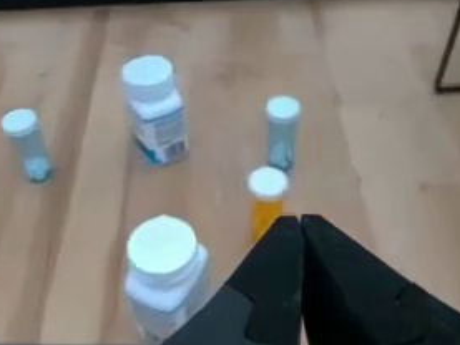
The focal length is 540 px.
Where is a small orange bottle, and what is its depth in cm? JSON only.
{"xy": [269, 183], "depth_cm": 36.4}
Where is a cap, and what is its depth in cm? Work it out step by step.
Location: (148, 77)
Edges: (123, 78), (173, 78)
Size in pixels = 173 − 123 = 50 px
Physical size ≈ 3.9 cm
Distance = focal length × physical size ÷ size in pixels = 540 × 3.9 ÷ 50 = 42.1 cm
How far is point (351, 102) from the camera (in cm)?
51.7
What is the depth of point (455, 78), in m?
0.539
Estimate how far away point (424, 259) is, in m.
0.388
